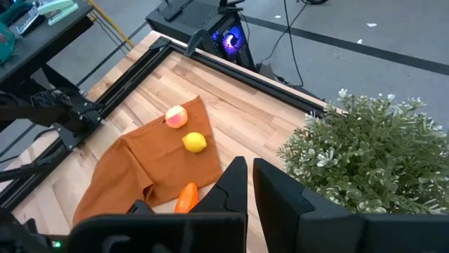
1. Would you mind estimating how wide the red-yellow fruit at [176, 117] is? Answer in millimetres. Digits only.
52
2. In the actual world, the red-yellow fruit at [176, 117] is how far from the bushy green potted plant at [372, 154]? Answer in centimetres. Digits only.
41.1
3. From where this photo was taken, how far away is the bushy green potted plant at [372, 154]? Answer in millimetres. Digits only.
205
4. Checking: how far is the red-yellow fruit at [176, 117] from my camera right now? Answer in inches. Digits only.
21.0
